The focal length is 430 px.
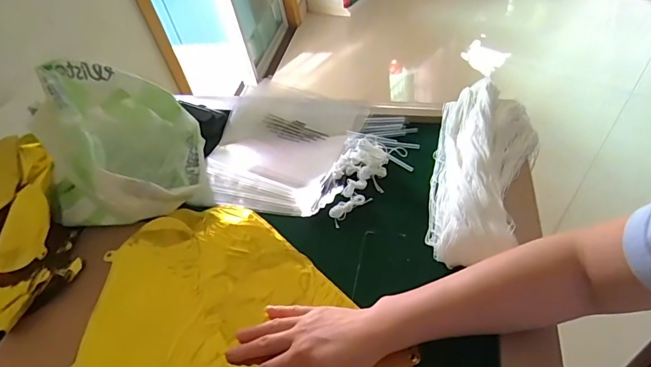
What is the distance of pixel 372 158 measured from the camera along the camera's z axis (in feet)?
1.98

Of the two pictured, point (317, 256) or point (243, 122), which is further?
point (243, 122)

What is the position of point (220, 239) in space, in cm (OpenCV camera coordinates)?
(-13.4, 7.2, 56.5)

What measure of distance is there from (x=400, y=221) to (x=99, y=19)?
117.3 centimetres

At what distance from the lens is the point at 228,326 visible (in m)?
0.48

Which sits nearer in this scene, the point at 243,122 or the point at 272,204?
the point at 272,204

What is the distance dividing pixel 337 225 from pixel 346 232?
1.6 cm

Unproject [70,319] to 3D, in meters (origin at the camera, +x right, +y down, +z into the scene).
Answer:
(-0.291, 0.156, 0.516)

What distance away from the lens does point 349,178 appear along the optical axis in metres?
0.60

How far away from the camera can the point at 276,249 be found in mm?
544

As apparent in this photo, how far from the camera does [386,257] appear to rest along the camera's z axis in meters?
0.51

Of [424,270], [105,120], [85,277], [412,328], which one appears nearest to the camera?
[412,328]

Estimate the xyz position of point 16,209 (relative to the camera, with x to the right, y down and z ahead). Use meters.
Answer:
(-0.403, 0.034, 0.595)

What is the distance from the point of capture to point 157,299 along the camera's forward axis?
0.52m

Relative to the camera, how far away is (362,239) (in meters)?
0.54

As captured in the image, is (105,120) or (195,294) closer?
(195,294)

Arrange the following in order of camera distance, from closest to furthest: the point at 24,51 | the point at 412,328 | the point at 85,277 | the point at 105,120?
the point at 412,328 → the point at 85,277 → the point at 105,120 → the point at 24,51

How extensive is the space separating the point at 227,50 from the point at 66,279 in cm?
179.6

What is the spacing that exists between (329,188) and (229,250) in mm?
156

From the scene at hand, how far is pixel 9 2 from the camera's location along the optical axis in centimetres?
121.7

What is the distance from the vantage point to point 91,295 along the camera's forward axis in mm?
539

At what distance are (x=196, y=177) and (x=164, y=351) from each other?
0.24 meters

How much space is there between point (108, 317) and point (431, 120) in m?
0.51
